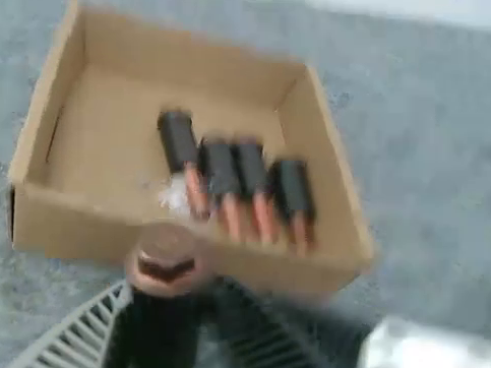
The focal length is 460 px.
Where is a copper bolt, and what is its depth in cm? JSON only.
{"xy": [167, 266], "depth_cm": 11.6}
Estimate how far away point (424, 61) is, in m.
0.467
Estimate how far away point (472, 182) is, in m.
0.338
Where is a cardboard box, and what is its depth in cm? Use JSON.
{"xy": [87, 167], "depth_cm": 25.4}
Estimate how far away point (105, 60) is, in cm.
31.2
